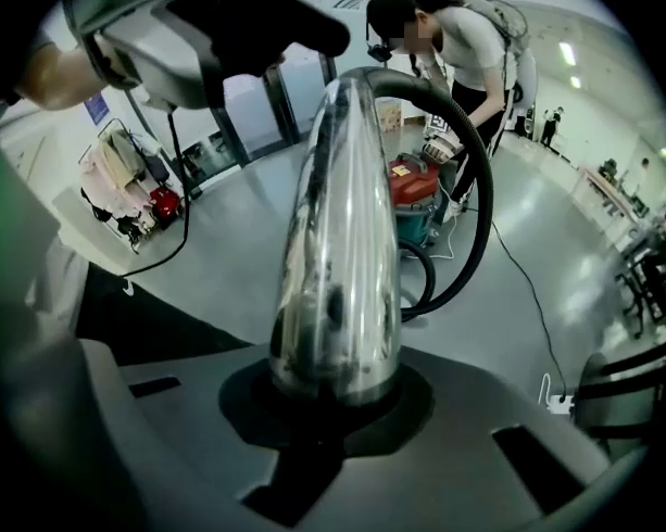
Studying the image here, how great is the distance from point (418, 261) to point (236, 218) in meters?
1.538

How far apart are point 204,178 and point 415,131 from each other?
3460 mm

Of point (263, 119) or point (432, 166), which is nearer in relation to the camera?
point (432, 166)

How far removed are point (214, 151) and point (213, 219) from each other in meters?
1.319

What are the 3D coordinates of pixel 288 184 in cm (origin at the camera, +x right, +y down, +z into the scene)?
(-46.0, -84.4, 155.2)

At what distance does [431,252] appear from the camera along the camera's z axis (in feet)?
2.875

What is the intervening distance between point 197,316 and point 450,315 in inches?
57.68

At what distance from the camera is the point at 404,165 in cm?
59.9

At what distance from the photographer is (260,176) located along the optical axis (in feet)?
5.911

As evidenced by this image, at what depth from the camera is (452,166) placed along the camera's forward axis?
610mm

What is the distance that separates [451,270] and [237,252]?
55.75 inches

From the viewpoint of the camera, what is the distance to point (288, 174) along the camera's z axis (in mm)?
1685

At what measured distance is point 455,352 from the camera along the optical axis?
1.966ft

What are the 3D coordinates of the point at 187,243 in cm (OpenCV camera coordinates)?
(-147.0, -20.6, 133.1)

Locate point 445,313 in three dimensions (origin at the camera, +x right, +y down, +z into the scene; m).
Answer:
(0.545, 0.234, 0.699)

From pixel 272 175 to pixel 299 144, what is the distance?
941 millimetres

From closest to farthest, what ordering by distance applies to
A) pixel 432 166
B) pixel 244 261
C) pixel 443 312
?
pixel 432 166 < pixel 443 312 < pixel 244 261

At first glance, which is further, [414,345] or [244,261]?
[244,261]

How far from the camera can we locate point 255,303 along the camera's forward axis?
0.881 m

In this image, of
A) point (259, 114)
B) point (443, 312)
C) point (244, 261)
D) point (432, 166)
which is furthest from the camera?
point (259, 114)

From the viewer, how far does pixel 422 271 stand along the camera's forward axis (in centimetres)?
83.4

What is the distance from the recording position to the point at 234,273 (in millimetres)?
1028
